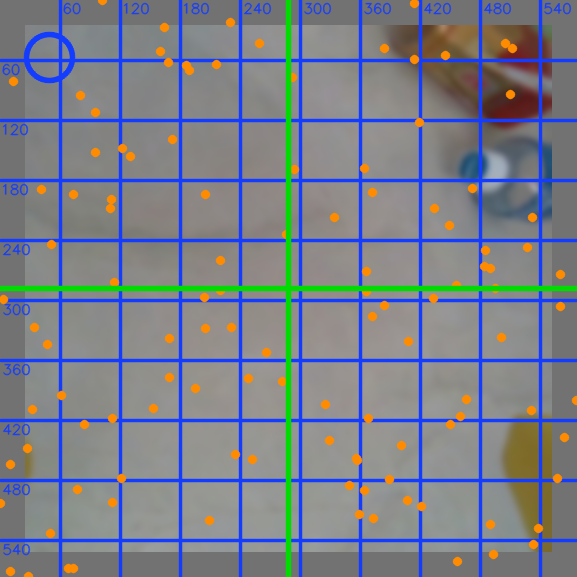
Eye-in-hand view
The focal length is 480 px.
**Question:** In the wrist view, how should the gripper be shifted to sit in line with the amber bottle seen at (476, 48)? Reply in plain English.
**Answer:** Needs 6.3 inches right and 2.4 inches up to point at the amber bottle seen at (476, 48).

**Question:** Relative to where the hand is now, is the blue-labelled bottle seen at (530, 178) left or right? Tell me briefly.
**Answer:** Right for the blue-labelled bottle seen at (530, 178).

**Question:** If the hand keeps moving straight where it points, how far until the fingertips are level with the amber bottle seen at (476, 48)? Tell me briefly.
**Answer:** Approx. 12.6 inches.

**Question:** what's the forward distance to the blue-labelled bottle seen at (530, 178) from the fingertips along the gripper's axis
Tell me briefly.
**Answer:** Still 11.1 inches.

